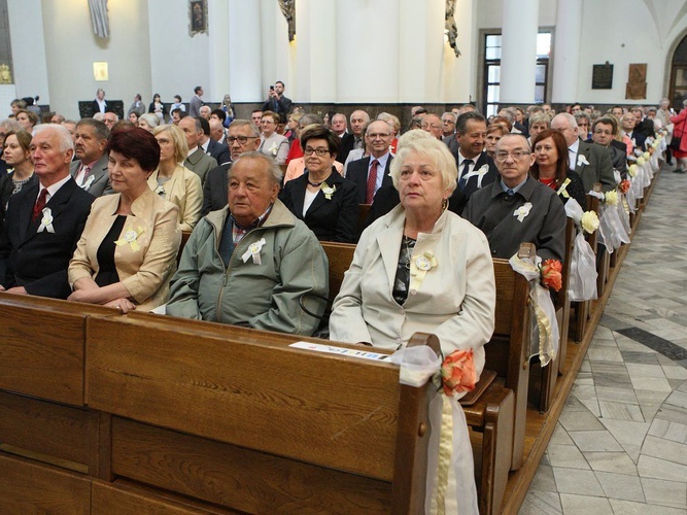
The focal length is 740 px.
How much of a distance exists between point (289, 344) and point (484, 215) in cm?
239

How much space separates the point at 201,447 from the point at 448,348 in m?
1.02

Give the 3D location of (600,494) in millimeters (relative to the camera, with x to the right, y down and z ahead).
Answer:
(1113, 1027, 3198)

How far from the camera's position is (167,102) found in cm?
2246

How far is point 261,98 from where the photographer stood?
17517 millimetres

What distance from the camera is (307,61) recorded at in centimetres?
1338

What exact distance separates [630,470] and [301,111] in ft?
30.4

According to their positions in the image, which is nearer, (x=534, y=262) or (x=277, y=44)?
(x=534, y=262)

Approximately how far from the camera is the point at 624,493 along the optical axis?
3206 millimetres

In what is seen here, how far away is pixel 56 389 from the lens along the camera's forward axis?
2310 millimetres

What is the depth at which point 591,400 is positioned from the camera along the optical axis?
425 centimetres

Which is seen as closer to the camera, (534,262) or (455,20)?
(534,262)

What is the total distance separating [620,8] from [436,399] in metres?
24.5

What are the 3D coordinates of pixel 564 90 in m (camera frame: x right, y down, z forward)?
(6.29, -4.76, 21.00)

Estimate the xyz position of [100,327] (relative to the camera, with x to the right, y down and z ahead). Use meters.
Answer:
(-0.75, 0.21, 2.24)

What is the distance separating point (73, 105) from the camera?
892 inches

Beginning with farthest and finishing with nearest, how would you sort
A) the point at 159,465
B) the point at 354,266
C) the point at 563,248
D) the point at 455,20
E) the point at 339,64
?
the point at 455,20 → the point at 339,64 → the point at 563,248 → the point at 354,266 → the point at 159,465

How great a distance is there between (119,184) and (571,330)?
3232mm

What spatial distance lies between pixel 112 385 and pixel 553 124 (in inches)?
212

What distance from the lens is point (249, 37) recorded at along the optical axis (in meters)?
17.1

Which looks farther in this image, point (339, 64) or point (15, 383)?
point (339, 64)

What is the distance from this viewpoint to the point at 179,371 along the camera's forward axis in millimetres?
2125

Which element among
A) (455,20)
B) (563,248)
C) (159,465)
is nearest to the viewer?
(159,465)
